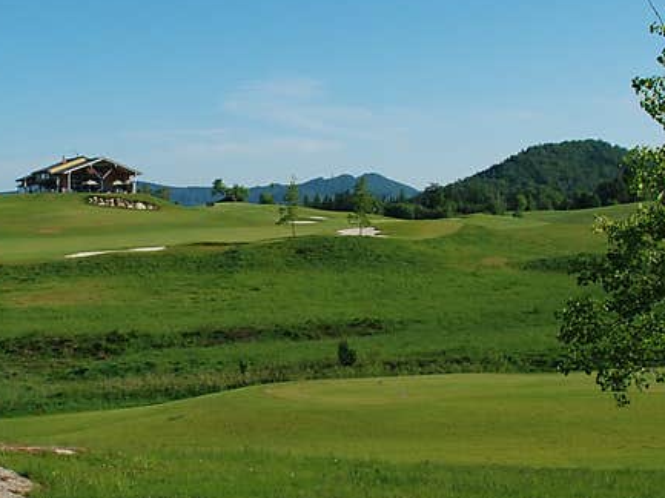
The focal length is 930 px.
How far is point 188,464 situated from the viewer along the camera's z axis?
1741 cm

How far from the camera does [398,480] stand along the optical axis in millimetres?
16019

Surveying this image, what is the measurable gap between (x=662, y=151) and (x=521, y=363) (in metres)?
26.5

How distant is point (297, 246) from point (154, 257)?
11.7 metres

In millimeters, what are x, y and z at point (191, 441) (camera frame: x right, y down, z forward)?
(-3403, 4649, 21988)

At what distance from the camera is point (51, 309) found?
57349 mm

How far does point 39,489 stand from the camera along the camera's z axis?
1450cm

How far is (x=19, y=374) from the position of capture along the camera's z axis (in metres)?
41.0

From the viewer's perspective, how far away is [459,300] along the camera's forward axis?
59.7m

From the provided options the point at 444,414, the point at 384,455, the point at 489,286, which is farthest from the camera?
the point at 489,286

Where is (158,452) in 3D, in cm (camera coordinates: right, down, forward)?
(-373, 438, 1956)

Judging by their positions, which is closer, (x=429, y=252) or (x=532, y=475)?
(x=532, y=475)

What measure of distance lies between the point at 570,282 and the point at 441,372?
3092 centimetres

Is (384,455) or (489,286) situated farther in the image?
(489,286)

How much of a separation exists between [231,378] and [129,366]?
7.02 m

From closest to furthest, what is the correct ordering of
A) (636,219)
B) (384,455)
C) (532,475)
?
(636,219)
(532,475)
(384,455)

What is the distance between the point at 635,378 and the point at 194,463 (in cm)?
816

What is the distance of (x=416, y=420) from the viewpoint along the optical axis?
23457 mm

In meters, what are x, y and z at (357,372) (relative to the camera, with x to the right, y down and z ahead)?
(0.95, 5.00, 37.55)

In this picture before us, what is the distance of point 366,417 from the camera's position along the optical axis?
23.9 metres

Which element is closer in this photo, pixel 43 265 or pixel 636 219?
pixel 636 219

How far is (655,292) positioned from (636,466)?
647 cm

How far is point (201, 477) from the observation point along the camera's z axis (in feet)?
52.3
